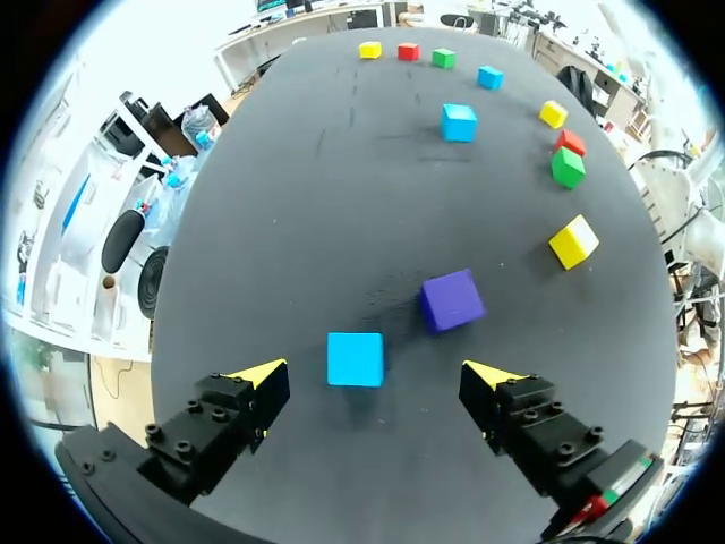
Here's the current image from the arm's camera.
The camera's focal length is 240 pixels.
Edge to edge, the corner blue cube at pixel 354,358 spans 3.2 centimeters.
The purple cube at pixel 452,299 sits 13.1 centimeters from the camera.
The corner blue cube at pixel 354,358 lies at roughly 12.6 centimeters from the camera.
